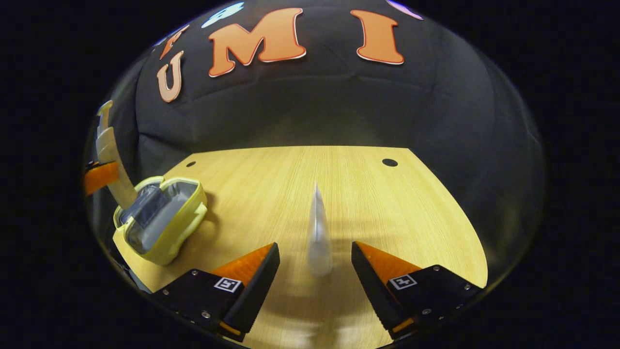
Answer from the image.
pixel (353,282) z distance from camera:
18 cm.
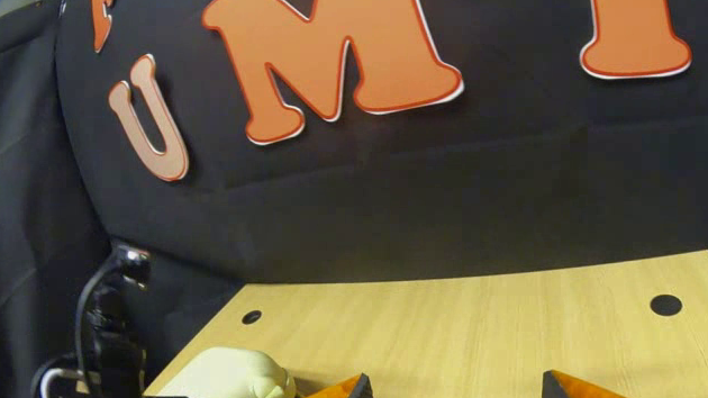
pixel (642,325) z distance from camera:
36 cm.
